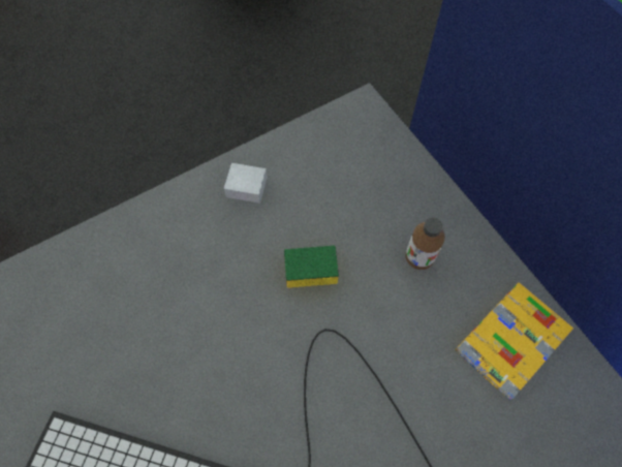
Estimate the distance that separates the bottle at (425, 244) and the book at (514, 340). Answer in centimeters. 23
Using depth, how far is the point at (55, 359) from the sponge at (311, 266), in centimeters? 46
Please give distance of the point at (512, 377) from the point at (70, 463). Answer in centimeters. 72
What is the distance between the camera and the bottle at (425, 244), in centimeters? 90
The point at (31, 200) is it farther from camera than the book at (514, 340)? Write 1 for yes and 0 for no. 1
